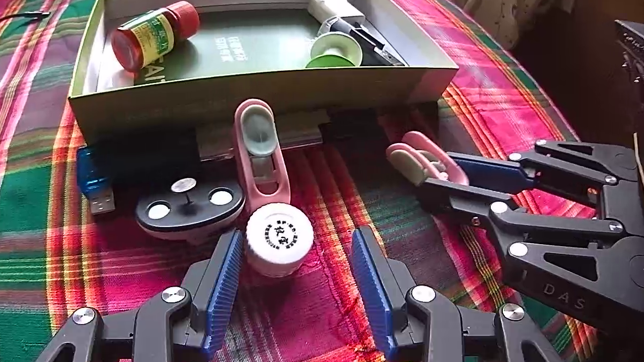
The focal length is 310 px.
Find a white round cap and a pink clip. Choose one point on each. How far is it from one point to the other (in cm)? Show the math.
White round cap: pixel (280, 234), depth ≈ 11.8 cm
Pink clip: pixel (260, 161), depth ≈ 13.1 cm
Difference across the image ≈ 2.9 cm
Depth difference = 13.1 − 11.8 = 1.3 cm
Straight-line distance = √(difference across the image² + depth difference²) = √(2.9² + 1.3²) = 3.2 cm
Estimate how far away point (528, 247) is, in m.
0.093
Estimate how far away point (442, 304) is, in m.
0.069
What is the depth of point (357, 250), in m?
0.107
